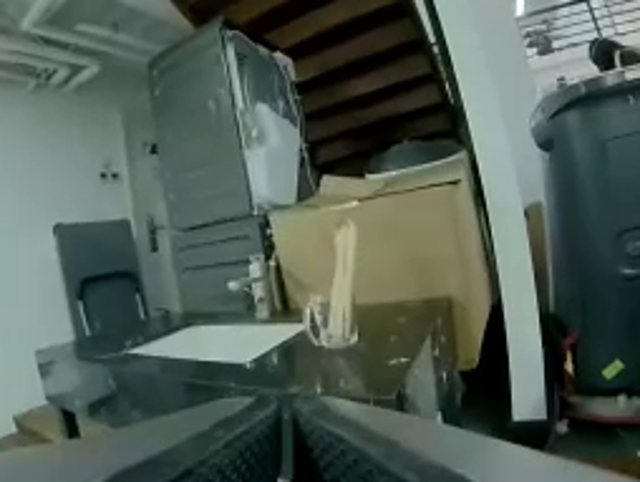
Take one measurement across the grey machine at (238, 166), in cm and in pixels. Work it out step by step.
Real size ≈ 64.3 cm
Opposite edges: (164, 177), (306, 157)
Size in pixels = √((306 - 164)² + (177 - 157)²) = 143 px
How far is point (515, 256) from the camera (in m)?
0.936
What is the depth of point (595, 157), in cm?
89.2
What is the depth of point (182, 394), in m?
0.605
